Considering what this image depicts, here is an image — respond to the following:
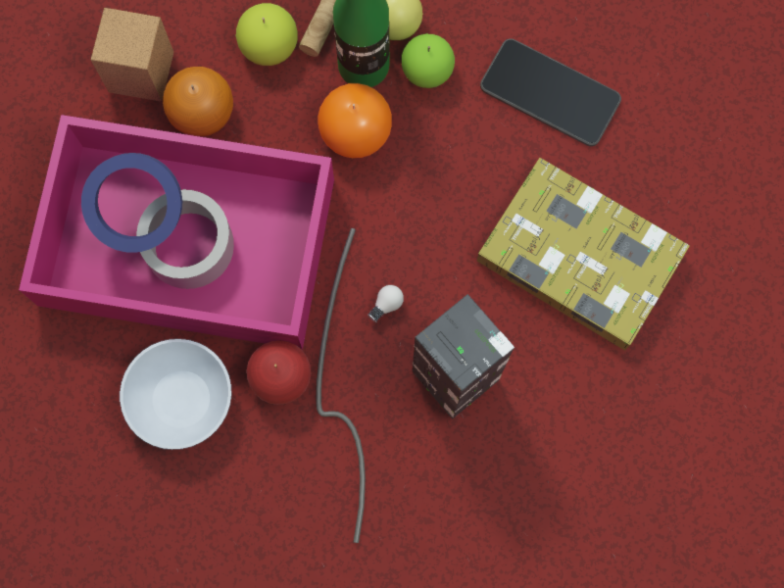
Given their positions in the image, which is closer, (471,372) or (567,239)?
(471,372)

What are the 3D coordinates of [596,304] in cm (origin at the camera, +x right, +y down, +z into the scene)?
(22.3, 1.1, 142.1)

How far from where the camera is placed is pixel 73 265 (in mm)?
1462

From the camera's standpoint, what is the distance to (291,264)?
4.797 feet

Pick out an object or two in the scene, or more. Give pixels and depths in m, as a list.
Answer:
- bulb (386, 302): 1.428 m

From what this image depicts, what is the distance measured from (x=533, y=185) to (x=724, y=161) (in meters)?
0.229

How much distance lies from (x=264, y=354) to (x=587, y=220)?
1.264 ft

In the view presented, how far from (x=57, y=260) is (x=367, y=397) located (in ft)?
1.249

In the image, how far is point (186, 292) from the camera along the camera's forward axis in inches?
57.26

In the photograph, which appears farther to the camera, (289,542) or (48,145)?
(48,145)

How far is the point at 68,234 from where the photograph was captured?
1470 mm

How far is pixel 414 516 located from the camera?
139.9cm

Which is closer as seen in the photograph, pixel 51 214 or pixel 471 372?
pixel 471 372

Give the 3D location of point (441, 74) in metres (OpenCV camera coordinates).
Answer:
(0.056, -0.247, 1.474)

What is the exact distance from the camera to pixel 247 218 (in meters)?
1.475

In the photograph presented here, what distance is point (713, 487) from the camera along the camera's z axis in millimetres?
1407

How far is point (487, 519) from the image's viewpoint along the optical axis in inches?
55.07

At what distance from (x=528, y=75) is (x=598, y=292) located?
0.896 feet
